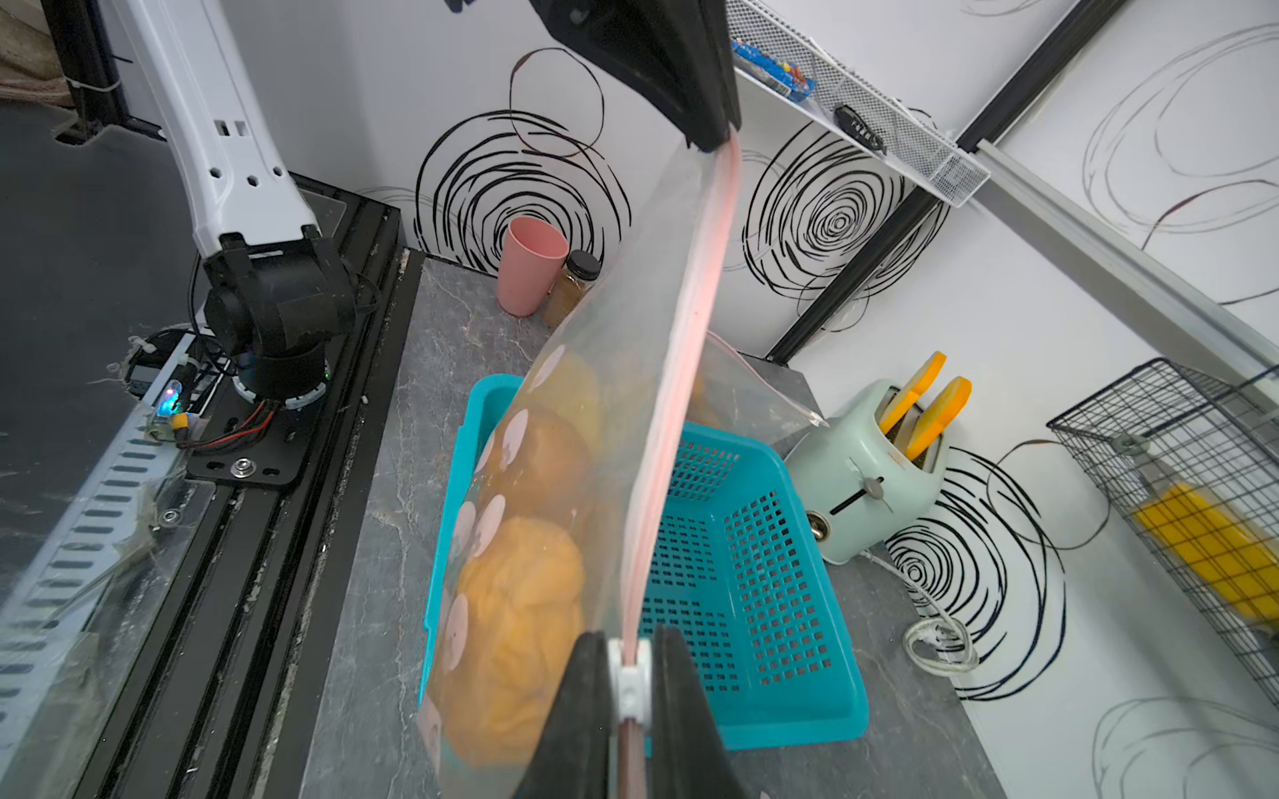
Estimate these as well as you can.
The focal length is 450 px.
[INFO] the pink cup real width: 72 mm
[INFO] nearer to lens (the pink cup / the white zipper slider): the white zipper slider
